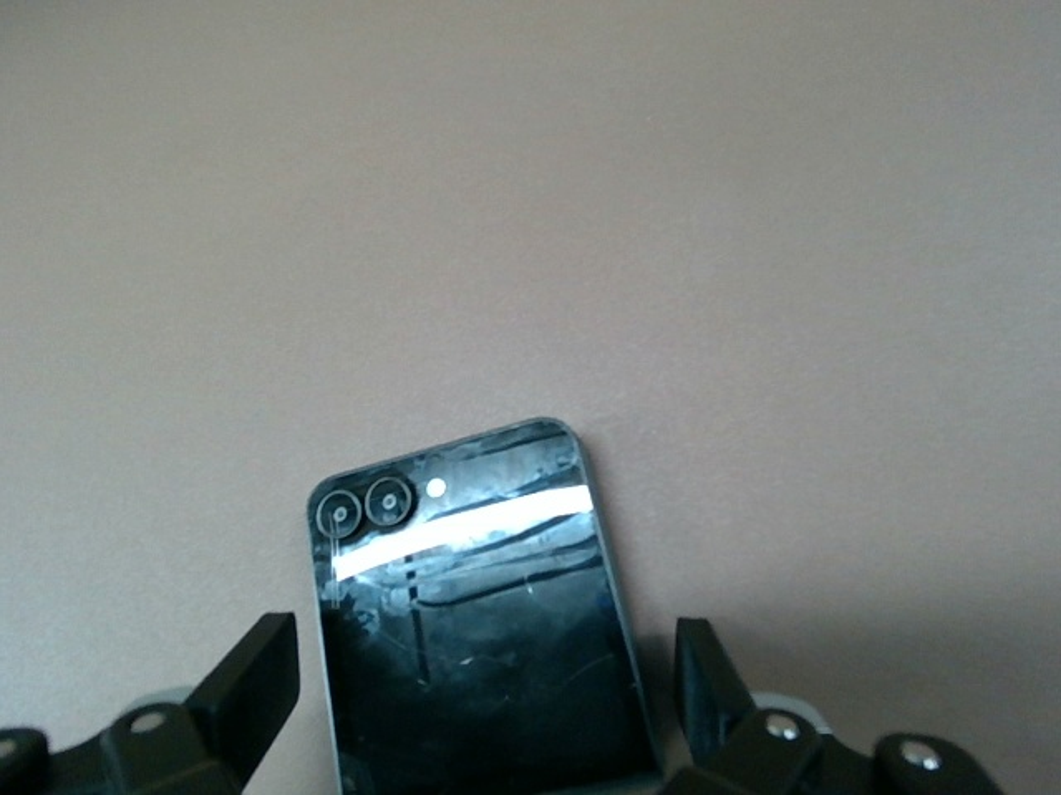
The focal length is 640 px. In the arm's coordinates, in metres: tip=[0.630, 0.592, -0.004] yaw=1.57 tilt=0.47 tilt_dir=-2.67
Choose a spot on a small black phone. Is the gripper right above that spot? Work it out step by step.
Small black phone: pixel (484, 678)
Going straight down, the gripper lands at: (492, 633)
Offset right in the image ≈ 0.003 m
Offset up in the image ≈ -0.009 m
Image right, in the arm's axes = (cos(yaw), sin(yaw)) = (cos(1.57), sin(1.57)) = (0.001, 1.000)
Image up, in the arm's axes = (-sin(yaw), cos(yaw)) = (-1.000, 0.001)
Move = offset right × image right + offset up × image up = 0.003 × (0.001, 1.000) + (-0.009) × (-1.000, 0.001) = (0.009, 0.003) m
New position = tip + move = (0.630, 0.592) + (0.009, 0.003) = (0.639, 0.595) m
Length of the move = √(0.009² + 0.003²) = 0.009 m
Lined up (within 0.02 m)? 0.009 < 0.02, so yes
